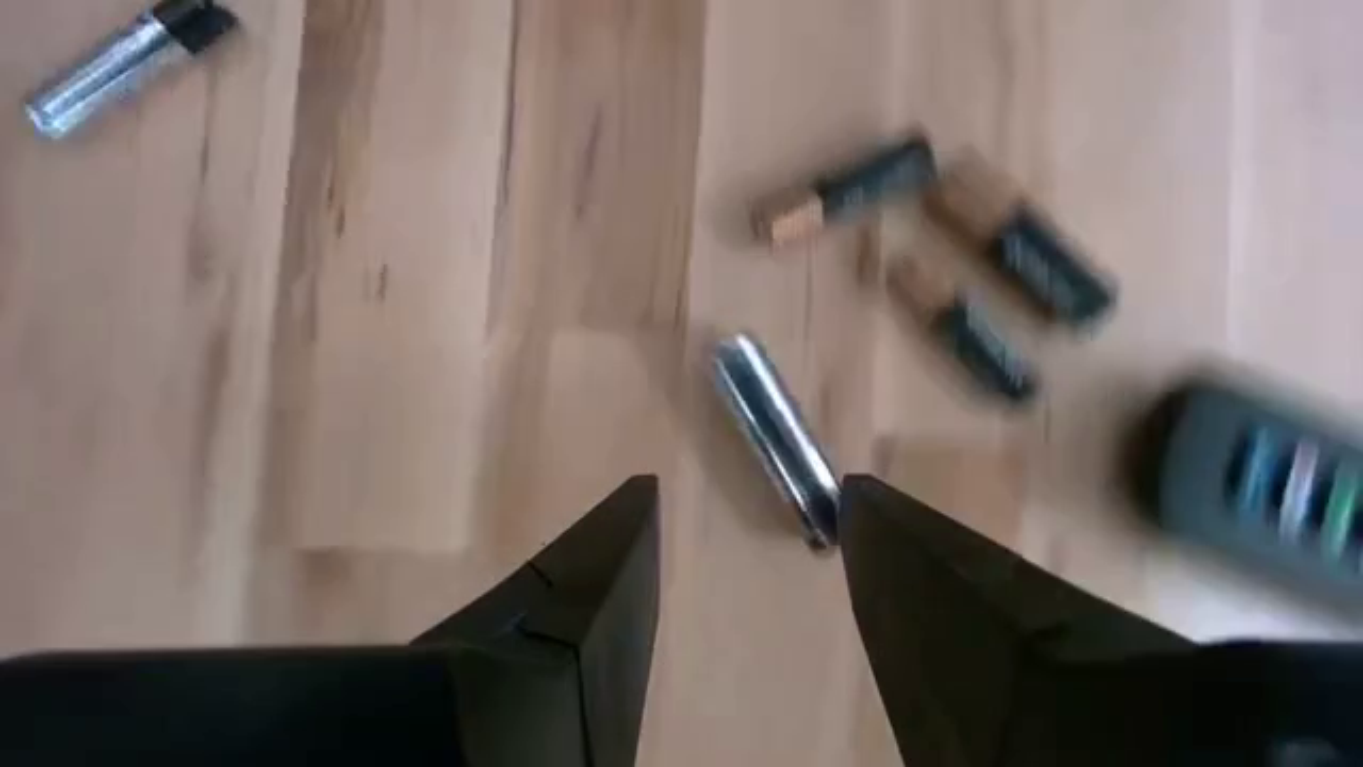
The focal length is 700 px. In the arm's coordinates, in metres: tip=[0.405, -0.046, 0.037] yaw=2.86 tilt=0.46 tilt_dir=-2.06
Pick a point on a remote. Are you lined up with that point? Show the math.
Remote: pixel (1257, 480)
Spot straight below the gripper: (719, 486)
Error right in the image ≈ 0.114 m
Error up in the image ≈ 0.002 m
Image right, in the arm's axes = (cos(yaw), sin(yaw)) = (cos(2.86), sin(2.86)) = (-0.961, 0.278)
Image up, in the arm's axes = (-sin(yaw), cos(yaw)) = (-0.278, -0.961)
Move = error right * image right + error up * image up = 0.114 * (-0.961, 0.278) + 0.002 * (-0.278, -0.961) = (-0.110, 0.030) m
Goal = tip + move = (0.405, -0.046) + (-0.110, 0.030) = (0.295, -0.016) m
Length of the move = sqrt((-0.110)^2 + 0.030^2) = 0.114 m
Lined up (within 0.02 m)? 0.114 >= 0.02, so no
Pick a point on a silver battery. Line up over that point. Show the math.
Silver battery: pixel (772, 439)
Spot straight below the gripper: (719, 486)
Error right in the image ≈ 0.012 m
Error up in the image ≈ 0.011 m
Image right, in the arm's axes = (cos(yaw), sin(yaw)) = (cos(2.86), sin(2.86)) = (-0.961, 0.278)
Image up, in the arm's axes = (-sin(yaw), cos(yaw)) = (-0.278, -0.961)
Move = error right * image right + error up * image up = 0.012 * (-0.961, 0.278) + 0.011 * (-0.278, -0.961) = (-0.015, -0.007) m
Goal = tip + move = (0.405, -0.046) + (-0.015, -0.007) = (0.390, -0.053) m
Length of the move = sqrt((-0.015)^2 + (-0.007)^2) = 0.017 m
Lined up to begin with (within 0.02 m)? 0.017 < 0.02, so yes
